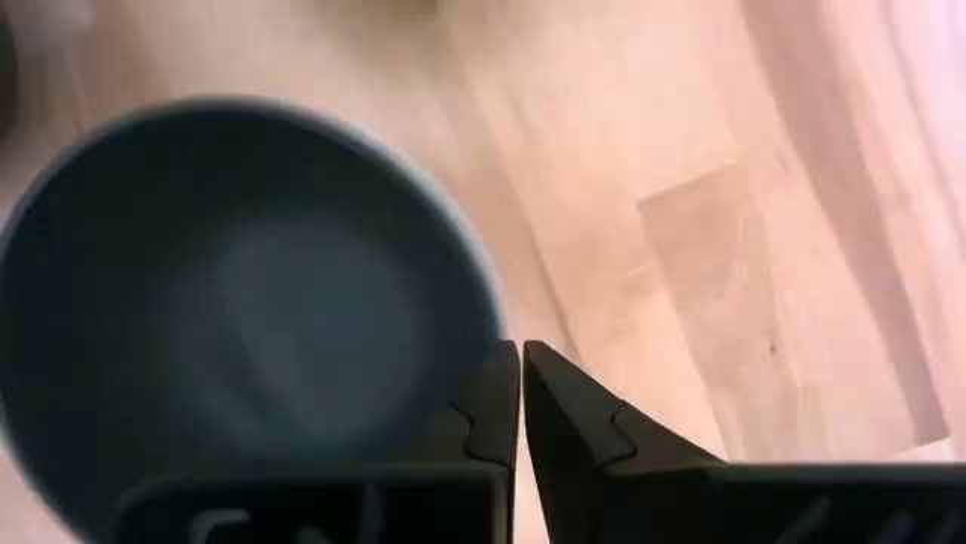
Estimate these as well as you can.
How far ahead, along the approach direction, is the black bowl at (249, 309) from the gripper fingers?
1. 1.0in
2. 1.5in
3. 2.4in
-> 3. 2.4in
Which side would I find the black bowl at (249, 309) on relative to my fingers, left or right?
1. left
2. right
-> 1. left
